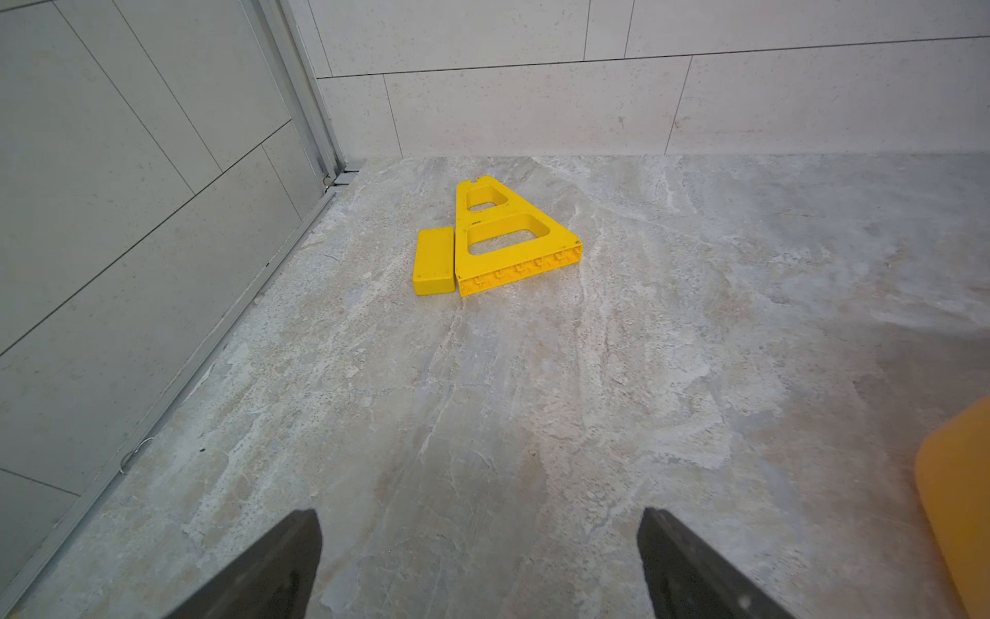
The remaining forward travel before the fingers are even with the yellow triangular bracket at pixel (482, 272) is 16.9 cm.
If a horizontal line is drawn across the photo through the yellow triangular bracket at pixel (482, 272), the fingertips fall below it.
